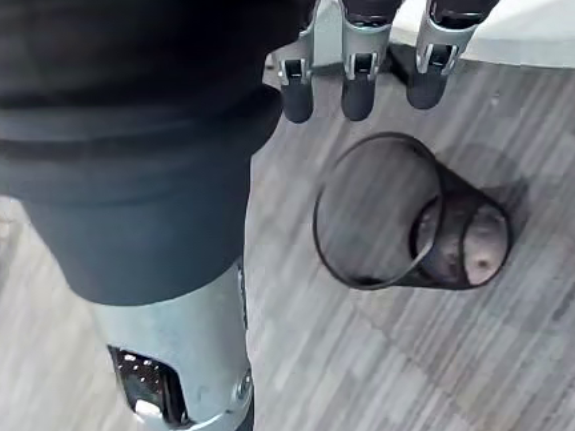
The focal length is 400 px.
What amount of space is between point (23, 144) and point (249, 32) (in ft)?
0.114

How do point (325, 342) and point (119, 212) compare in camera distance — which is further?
point (325, 342)

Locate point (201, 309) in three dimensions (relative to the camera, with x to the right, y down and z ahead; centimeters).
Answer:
(-1.8, 2.0, 8.7)

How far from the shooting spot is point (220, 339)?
9.6cm

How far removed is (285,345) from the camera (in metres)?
0.958

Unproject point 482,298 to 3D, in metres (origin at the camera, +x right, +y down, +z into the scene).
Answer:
(0.329, 0.140, 0.677)

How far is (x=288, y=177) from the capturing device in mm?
1086

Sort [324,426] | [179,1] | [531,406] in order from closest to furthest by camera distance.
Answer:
[179,1], [531,406], [324,426]

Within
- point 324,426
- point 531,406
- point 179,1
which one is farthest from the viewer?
point 324,426

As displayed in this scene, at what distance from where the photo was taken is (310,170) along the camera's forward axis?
1.022 meters

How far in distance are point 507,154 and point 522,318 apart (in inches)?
10.66

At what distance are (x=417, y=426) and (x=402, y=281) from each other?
11.15 inches

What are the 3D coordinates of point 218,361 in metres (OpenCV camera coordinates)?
(-0.016, 0.035, 0.098)

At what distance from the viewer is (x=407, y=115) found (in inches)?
33.16

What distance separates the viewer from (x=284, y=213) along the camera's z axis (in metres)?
1.061

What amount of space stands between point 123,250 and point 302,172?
98.6 cm

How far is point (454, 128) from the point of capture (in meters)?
0.760

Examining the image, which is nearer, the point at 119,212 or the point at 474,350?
the point at 119,212

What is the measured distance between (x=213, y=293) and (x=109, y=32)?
0.184 ft

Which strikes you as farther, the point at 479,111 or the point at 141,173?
the point at 479,111

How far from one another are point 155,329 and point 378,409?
0.796 metres

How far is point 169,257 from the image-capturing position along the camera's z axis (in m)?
0.074

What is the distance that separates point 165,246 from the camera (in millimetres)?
72
